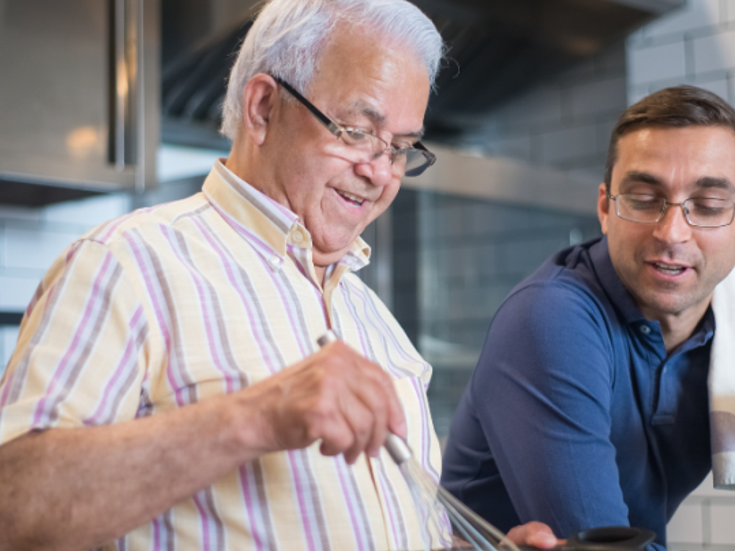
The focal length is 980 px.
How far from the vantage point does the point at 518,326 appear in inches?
49.7

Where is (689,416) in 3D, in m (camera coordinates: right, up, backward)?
(0.45, -0.20, -1.35)

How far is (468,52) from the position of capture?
2669 millimetres

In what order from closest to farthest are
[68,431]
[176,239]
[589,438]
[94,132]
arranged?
1. [68,431]
2. [176,239]
3. [589,438]
4. [94,132]

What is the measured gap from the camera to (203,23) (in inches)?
92.4

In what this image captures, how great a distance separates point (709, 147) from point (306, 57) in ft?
1.93

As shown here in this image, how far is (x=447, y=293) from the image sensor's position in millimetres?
2323

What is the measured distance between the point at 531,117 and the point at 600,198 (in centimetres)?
154

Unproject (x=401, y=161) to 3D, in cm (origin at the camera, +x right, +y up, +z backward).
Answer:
(4, 12, -105)

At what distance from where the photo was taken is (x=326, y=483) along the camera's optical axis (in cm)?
85

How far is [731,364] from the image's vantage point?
4.38ft

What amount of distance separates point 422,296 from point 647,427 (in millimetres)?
999

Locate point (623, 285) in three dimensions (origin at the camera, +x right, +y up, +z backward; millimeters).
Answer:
(350, -14, -1327)

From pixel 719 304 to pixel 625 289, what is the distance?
17 centimetres

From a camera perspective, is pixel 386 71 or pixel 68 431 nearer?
pixel 68 431

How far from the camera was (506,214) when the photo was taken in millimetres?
2453

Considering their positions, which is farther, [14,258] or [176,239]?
[14,258]

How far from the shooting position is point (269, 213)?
98 cm

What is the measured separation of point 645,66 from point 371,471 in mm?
2072

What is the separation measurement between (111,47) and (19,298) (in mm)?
630

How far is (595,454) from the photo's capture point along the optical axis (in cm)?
118

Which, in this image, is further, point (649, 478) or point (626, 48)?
point (626, 48)

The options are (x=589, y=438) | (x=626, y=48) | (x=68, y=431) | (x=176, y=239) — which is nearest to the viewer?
(x=68, y=431)
